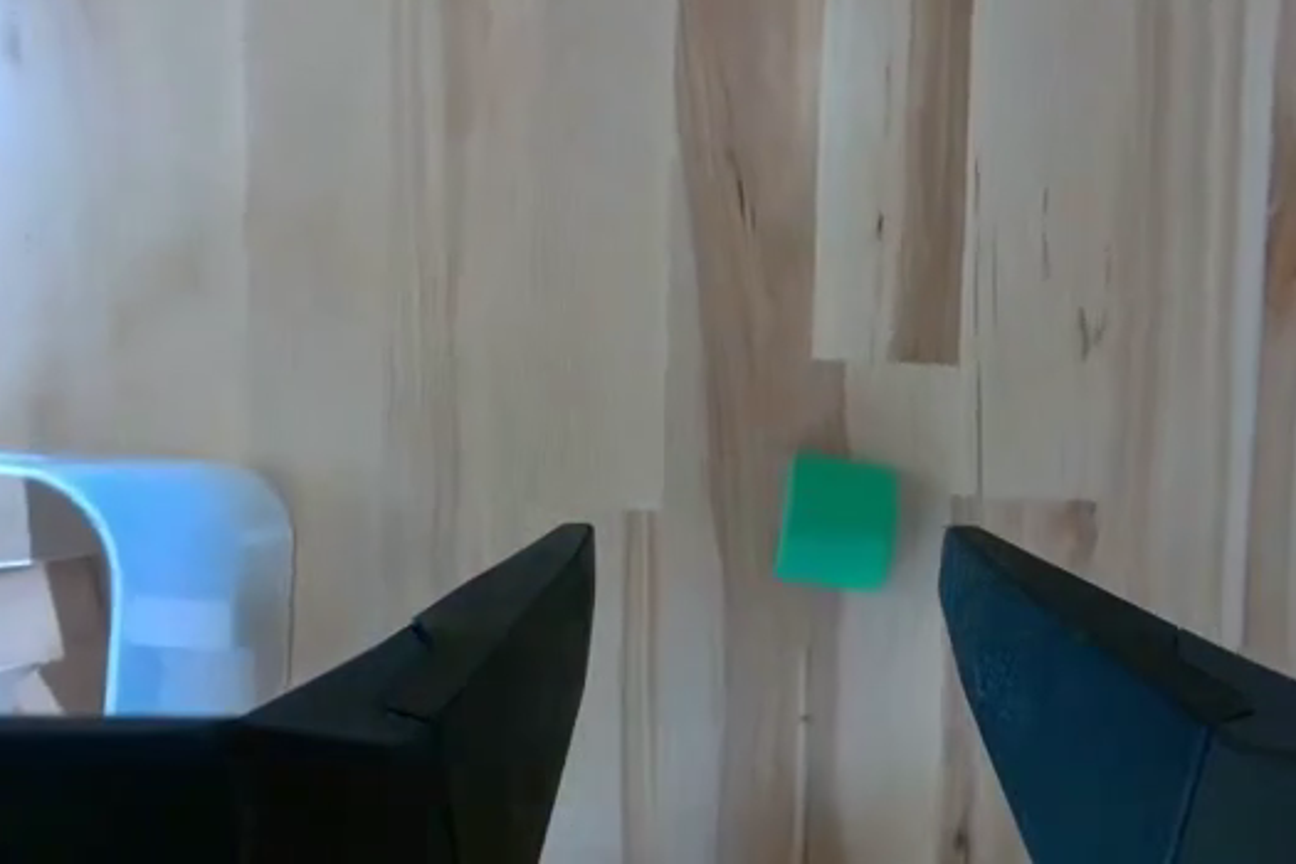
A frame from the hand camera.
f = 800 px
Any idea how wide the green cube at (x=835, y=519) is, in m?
About 0.033m, judging by the image.

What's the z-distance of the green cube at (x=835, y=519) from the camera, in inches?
The depth is 9.1in.

